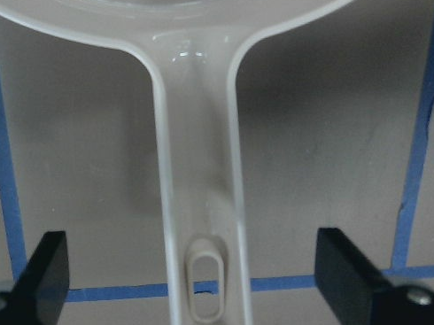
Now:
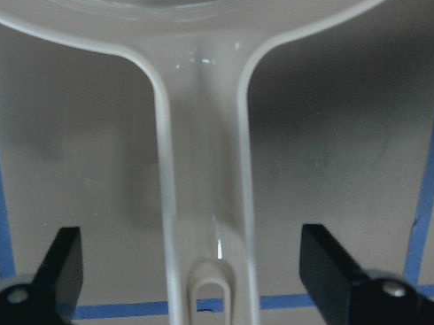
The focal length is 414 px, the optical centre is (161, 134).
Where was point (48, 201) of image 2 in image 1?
[56, 188]
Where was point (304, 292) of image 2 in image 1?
[298, 275]
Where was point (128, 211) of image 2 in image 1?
[131, 197]
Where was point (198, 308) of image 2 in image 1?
[198, 290]
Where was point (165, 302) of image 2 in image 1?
[165, 283]
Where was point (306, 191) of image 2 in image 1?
[297, 177]
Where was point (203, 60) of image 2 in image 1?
[196, 53]
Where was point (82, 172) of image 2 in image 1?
[88, 160]
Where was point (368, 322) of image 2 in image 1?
on the gripper
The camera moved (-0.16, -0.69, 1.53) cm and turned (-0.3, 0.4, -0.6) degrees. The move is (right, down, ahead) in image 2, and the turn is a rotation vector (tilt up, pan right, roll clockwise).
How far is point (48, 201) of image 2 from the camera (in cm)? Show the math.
Match in image 1: (56, 188)
Lens distortion: small
With the camera's turn undone = (56, 188) rotated by (0.3, -0.4, 0.6) degrees = (52, 185)
Disparity in y = 185 - 201 = -16 px
Pixels from centre = 185 - 134 = 51 px
Depth = (focal length · move down - pixels from centre · move ahead) / disparity = (414 · (-0.69) - 51 · 1.53) / (-16) = (-285.66 - 78.03) / (-16) = -363.69 / (-16) = 22.7 cm
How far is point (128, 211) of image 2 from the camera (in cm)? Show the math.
Match in image 1: (131, 197)
Lens distortion: small
With the camera's turn undone = (131, 197) rotated by (0.3, -0.4, 0.6) degrees = (127, 194)
Disparity in y = 194 - 211 = -17 px
Pixels from centre = 194 - 134 = 60 px
Depth = (focal length · move down - pixels from centre · move ahead) / disparity = (414 · (-0.69) - 60 · 1.53) / (-17) = (-285.66 - 91.8) / (-17) = -377.46 / (-17) = 22.2 cm
